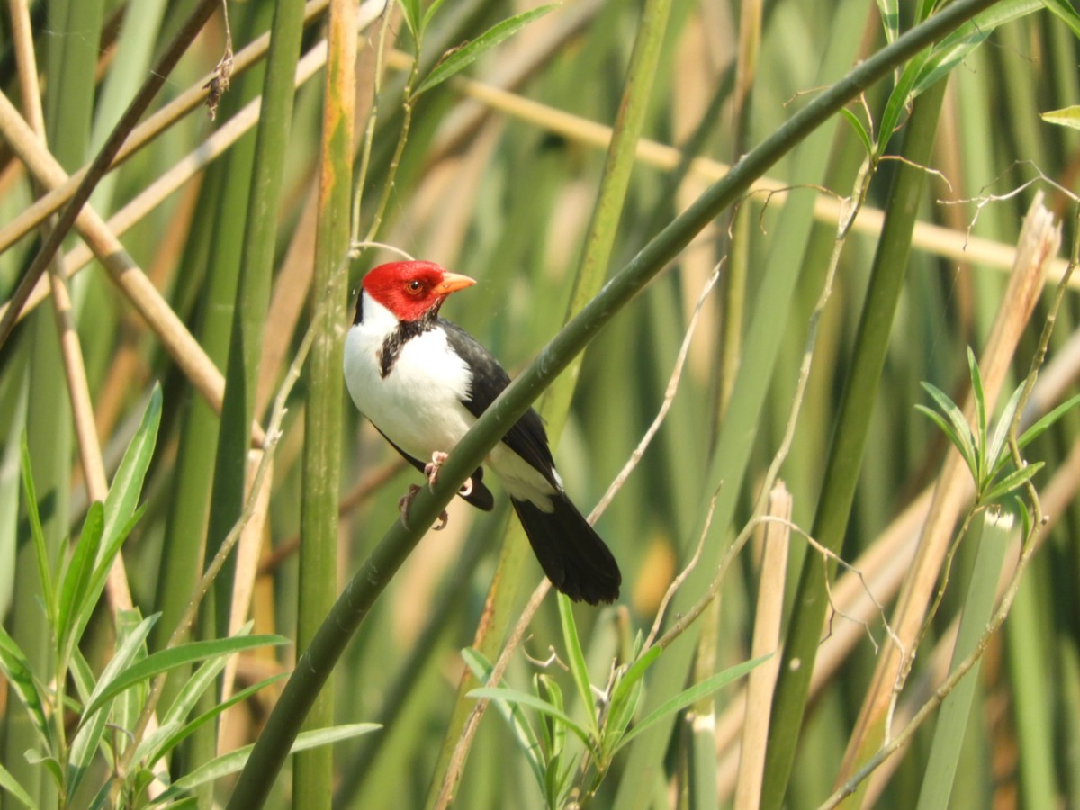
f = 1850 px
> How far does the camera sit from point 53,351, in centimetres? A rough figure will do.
~64 centimetres
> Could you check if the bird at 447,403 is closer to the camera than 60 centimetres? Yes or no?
No
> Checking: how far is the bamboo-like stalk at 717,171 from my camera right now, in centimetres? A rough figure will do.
~89 centimetres
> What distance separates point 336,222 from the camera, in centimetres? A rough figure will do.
~58 centimetres
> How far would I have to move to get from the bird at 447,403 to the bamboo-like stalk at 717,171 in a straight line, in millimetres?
~241 millimetres
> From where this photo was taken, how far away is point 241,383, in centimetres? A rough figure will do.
~58 centimetres
